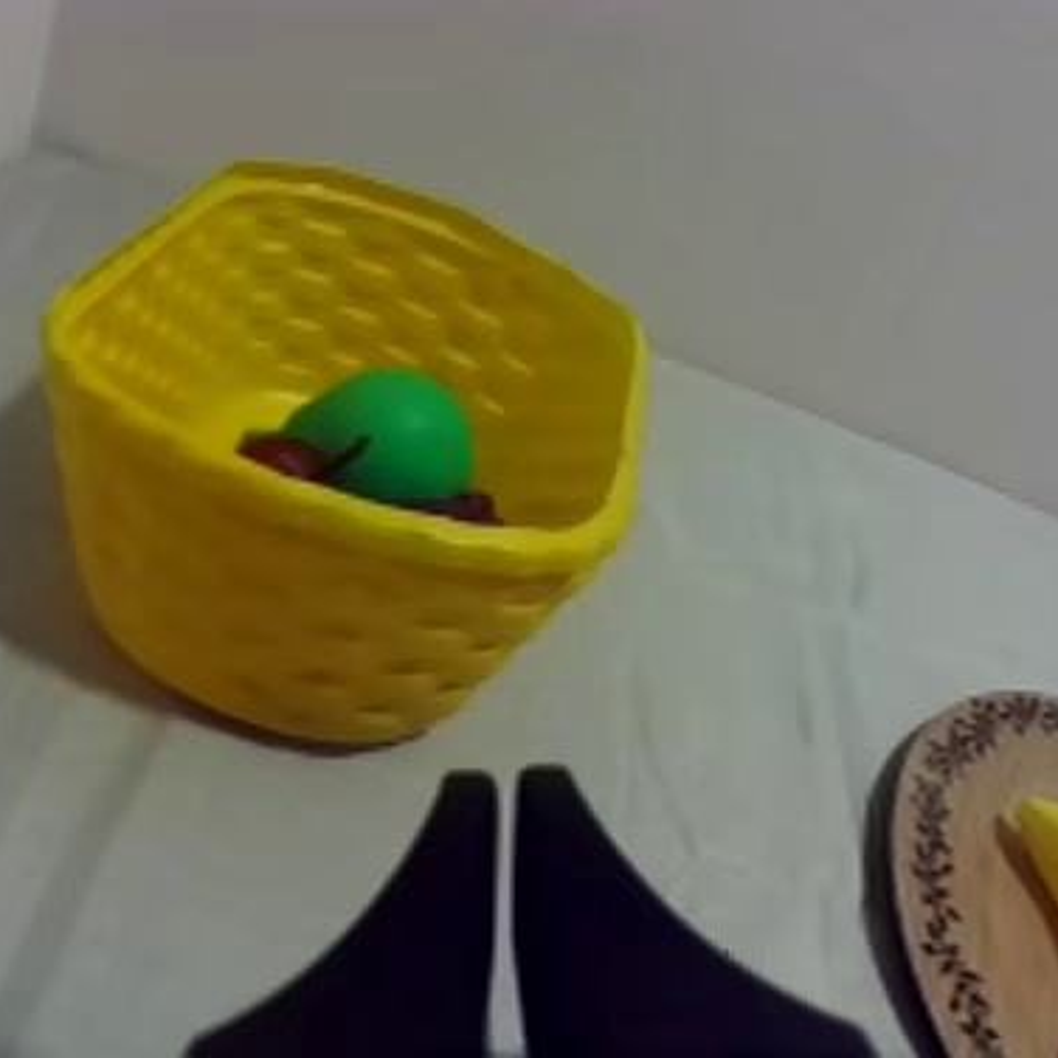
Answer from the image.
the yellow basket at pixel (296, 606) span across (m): 0.191
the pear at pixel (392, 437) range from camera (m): 0.422
